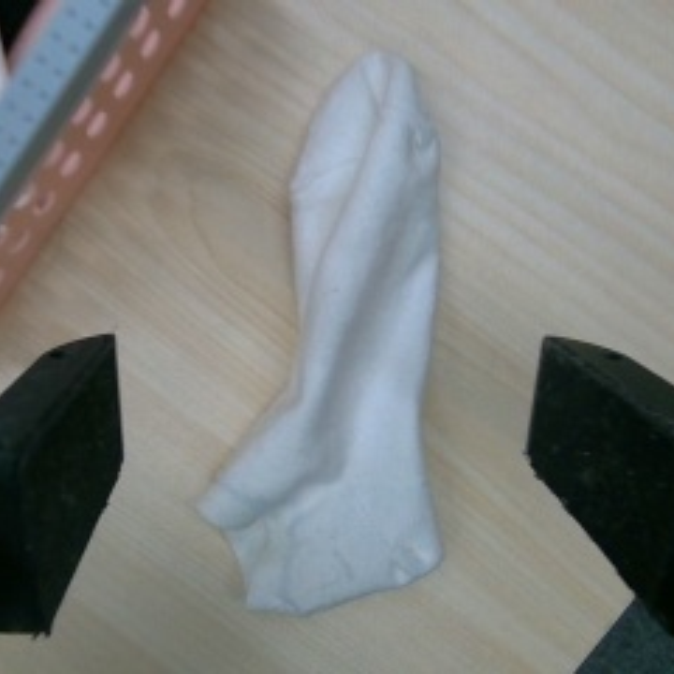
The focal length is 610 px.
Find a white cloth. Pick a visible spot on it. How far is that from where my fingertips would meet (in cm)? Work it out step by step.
Where the fingertips would meet: at (322, 372), depth ≈ 11.2 cm
White cloth: at (318, 501), depth ≈ 21.7 cm
Ahead = object depth - fingertip depth = 21.7 - 11.2 = 10.5 cm
Right of the fingertips ≈ 0.7 cm
Down from the fingertips ≈ 5.2 cm
Distance = sqrt(ahead^2 + right^2 + down^2) = sqrt(10.5^2 + 0.7^2 + 5.2^2) = 11.7 cm
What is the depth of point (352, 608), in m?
0.22
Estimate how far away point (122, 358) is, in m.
0.22
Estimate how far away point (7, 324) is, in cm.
21.9
